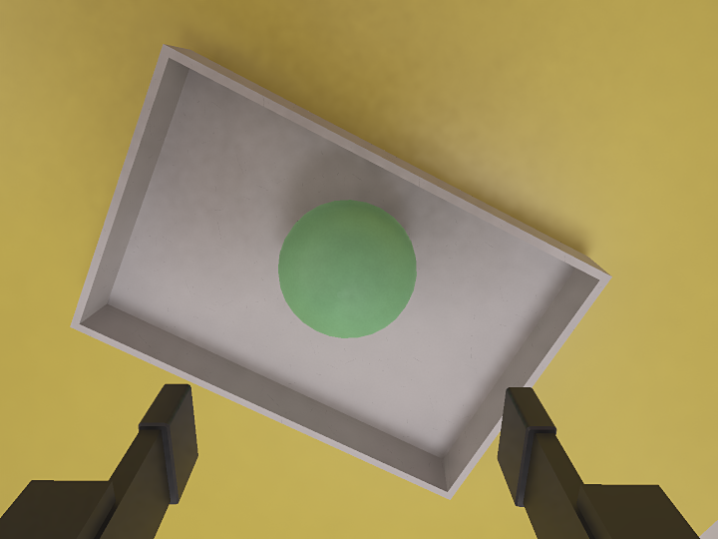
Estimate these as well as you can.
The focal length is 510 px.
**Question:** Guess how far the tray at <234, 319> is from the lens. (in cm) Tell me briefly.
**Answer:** Approximately 22.2 cm.

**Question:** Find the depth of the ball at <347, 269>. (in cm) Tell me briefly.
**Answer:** Roughly 16.0 cm from the viewpoint.

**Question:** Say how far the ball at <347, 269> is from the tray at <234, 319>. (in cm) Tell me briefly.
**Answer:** ~8.4 cm

